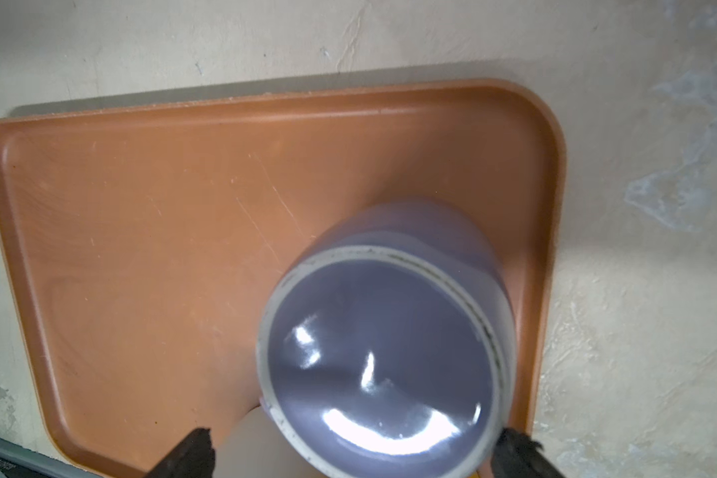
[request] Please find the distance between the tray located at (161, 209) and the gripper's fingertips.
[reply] Approx. 0.193 metres.
